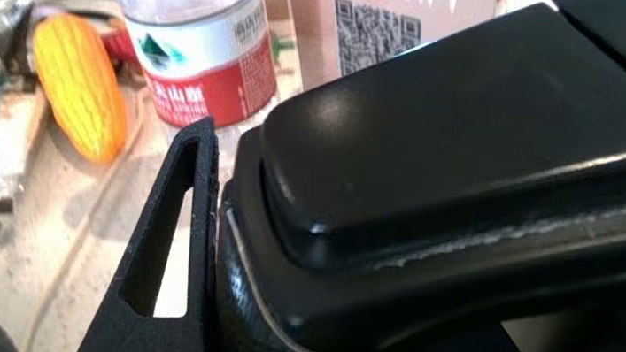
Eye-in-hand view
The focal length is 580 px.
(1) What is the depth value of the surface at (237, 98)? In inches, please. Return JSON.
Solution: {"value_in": 10.0}
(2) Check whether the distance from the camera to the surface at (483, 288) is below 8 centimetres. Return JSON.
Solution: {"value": true}
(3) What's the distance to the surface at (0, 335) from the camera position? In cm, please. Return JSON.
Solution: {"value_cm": 21.8}
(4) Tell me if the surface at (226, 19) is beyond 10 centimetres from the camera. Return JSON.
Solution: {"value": true}
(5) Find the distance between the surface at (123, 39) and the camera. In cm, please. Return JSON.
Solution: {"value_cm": 39.3}
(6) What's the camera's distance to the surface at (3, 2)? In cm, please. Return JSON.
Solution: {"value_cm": 45.0}
